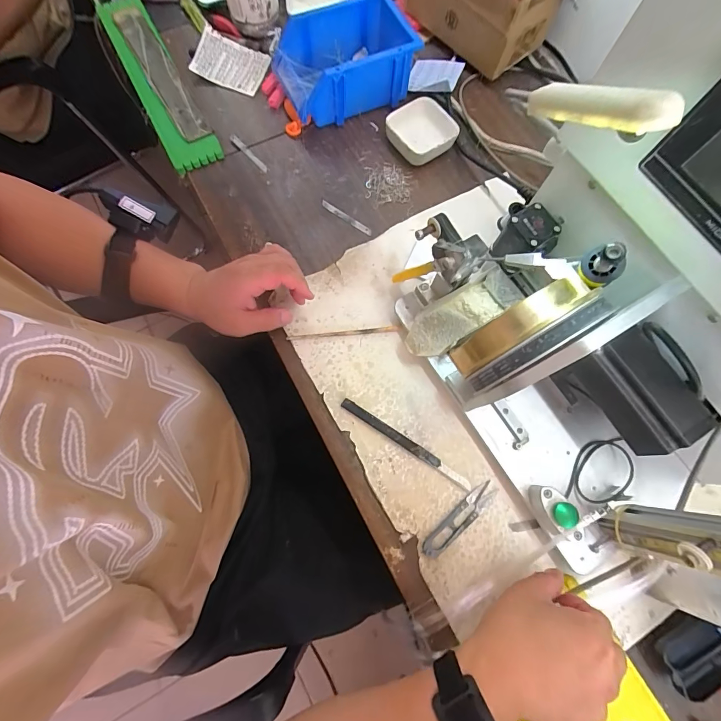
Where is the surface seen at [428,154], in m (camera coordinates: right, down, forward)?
(0.095, -0.290, 0.518)

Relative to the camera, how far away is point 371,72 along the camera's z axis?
0.515m

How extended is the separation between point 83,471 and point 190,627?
0.842 feet

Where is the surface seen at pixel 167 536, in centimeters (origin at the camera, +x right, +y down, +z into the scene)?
(-17.6, 16.0, 33.7)

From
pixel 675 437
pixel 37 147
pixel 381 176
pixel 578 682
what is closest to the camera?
pixel 578 682

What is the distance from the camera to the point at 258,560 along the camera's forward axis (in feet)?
1.495

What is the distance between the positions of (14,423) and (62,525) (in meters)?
0.068

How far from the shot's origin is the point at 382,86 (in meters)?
0.544

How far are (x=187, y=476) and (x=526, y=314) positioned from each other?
34.8 centimetres

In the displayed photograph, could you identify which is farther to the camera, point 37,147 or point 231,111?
point 37,147

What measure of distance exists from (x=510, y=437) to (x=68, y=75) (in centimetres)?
109.1

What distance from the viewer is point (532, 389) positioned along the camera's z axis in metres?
0.423

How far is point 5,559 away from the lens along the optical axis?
18.4cm

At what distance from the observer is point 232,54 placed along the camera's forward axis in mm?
549

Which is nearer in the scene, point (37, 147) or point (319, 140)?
point (319, 140)

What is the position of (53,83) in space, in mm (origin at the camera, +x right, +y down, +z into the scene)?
(-520, -469, 626)

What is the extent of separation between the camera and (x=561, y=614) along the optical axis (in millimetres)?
304

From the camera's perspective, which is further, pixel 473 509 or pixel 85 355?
pixel 473 509

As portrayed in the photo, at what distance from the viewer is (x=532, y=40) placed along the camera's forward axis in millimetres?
578

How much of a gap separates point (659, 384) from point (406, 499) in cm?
26.2

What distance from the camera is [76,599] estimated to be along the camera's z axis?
0.727ft

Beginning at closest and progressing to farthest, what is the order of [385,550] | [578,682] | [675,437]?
[578,682]
[675,437]
[385,550]

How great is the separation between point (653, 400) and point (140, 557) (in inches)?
17.93
